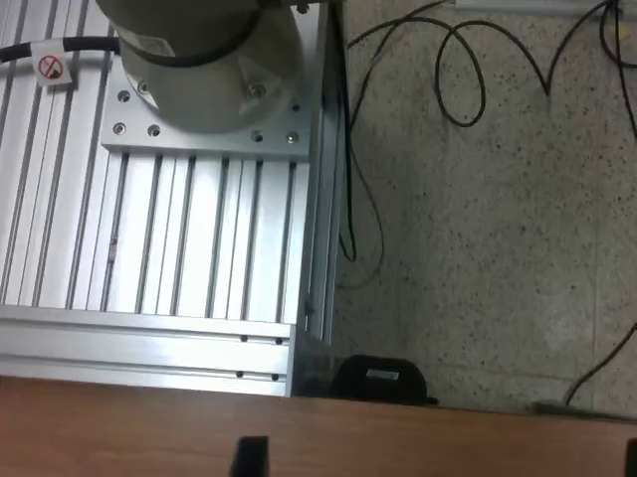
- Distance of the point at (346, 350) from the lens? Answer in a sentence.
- From the lens, the point at (346, 350) is about 1275 millimeters away.
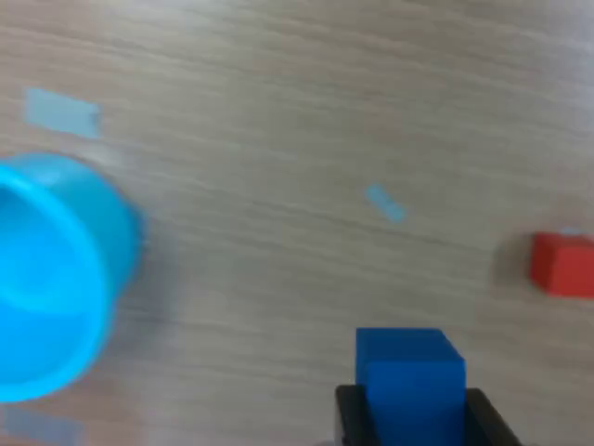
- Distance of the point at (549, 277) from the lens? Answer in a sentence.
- From the lens, the point at (549, 277) is about 266 millimeters away.
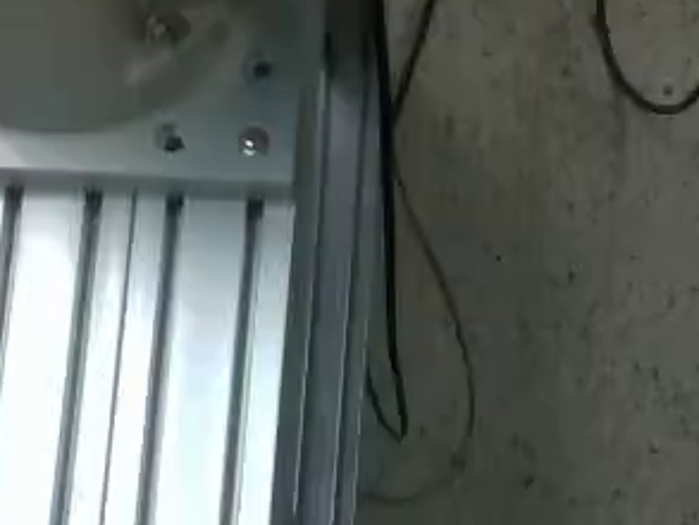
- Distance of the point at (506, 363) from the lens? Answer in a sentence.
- From the lens, the point at (506, 363) is about 1317 millimeters away.
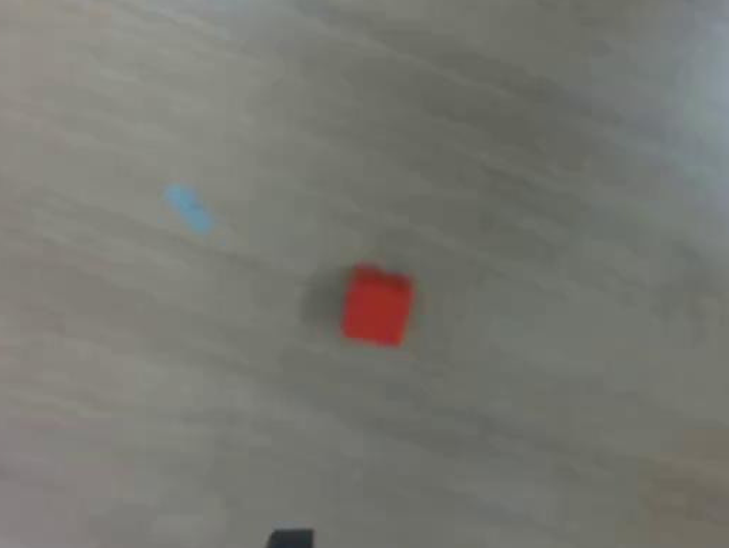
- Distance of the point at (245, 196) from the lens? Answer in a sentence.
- From the lens, the point at (245, 196) is about 375 millimeters away.
